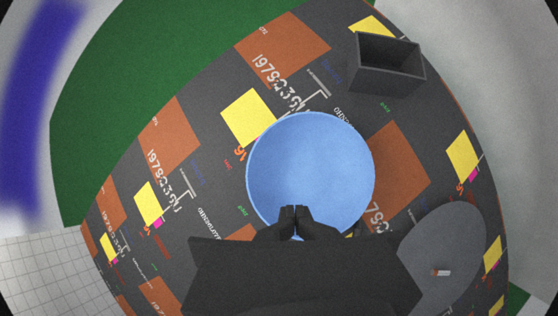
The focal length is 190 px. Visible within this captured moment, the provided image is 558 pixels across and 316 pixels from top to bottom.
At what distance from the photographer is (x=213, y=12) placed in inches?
56.54

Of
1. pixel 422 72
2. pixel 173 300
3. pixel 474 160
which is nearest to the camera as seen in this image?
pixel 422 72

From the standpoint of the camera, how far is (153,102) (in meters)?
1.48

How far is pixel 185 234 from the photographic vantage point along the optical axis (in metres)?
0.33

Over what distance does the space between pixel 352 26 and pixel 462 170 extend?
0.35 meters

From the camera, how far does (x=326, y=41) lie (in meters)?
0.30

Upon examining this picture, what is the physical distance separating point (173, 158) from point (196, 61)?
1.46 m

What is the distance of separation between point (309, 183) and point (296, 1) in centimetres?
174.8

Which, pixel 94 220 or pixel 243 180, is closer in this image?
pixel 243 180

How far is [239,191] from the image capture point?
1.020 feet

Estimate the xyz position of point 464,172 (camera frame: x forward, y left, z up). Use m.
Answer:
(0.244, -0.352, -0.028)

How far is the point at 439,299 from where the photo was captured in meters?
0.22

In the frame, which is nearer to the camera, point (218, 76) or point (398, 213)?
point (398, 213)

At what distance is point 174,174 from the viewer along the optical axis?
0.34m

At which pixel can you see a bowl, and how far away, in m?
(311, 170), 0.290 m

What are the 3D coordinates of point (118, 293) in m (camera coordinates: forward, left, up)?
(0.370, 0.548, -0.461)

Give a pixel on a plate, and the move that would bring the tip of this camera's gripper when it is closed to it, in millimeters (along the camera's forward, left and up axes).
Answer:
[444,250], offset (93, -303, -132)

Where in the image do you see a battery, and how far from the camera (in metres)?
(439, 272), 0.225 metres

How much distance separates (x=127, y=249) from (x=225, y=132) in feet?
1.38

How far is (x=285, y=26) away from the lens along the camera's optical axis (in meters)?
0.31
